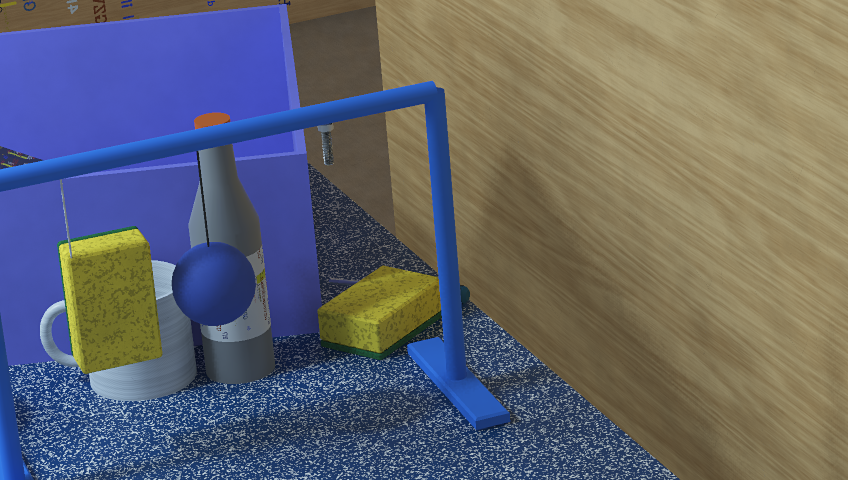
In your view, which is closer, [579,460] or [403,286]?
[579,460]

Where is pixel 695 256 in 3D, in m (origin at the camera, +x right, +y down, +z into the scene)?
(0.258, 0.016, 2.698)

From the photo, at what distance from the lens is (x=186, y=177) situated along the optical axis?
2.429m

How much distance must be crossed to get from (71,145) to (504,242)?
547 mm

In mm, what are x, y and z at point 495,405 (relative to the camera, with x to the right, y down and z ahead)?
(58, 135, 2318)

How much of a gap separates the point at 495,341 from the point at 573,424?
174 mm

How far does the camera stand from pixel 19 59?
2.786 m

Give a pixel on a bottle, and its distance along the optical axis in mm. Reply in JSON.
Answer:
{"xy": [241, 230], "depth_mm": 2365}

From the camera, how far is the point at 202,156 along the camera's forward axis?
235.3cm

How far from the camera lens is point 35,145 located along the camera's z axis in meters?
2.823

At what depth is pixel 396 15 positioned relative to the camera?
10.761ft

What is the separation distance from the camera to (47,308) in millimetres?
2466

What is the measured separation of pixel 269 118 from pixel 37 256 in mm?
327

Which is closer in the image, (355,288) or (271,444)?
(271,444)

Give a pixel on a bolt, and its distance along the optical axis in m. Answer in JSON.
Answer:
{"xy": [327, 143], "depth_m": 2.253}

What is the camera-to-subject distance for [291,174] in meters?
2.436

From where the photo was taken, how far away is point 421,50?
3232mm

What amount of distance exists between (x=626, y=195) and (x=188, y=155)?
1.442 ft

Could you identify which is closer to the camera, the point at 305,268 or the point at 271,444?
the point at 271,444
